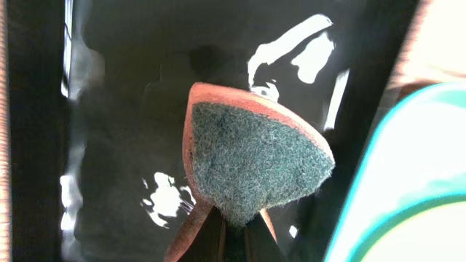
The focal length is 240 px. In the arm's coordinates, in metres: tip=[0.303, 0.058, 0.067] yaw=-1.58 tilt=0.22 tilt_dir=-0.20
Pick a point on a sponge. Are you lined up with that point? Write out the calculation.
Sponge: pixel (259, 162)
Where the gripper would land: (231, 215)
Gap right in the picture ≈ 0.009 m
Gap up in the picture ≈ 0.026 m
Picture right, in the arm's axes = (cos(yaw), sin(yaw)) = (cos(-1.58), sin(-1.58)) = (-0.009, -1.000)
Picture up, in the arm's axes = (-sin(yaw), cos(yaw)) = (1.000, -0.009)
Move = gap right · picture right + gap up · picture up = 0.009 · (-0.009, -1.000) + 0.026 · (1.000, -0.009) = (0.026, -0.009) m
Goal = tip + move = (0.303, 0.058) + (0.026, -0.009) = (0.329, 0.049) m
Length of the move = √(0.026² + (-0.009)²) = 0.028 m
Lined up (within 0.02 m)? 0.028 ≥ 0.02, so no
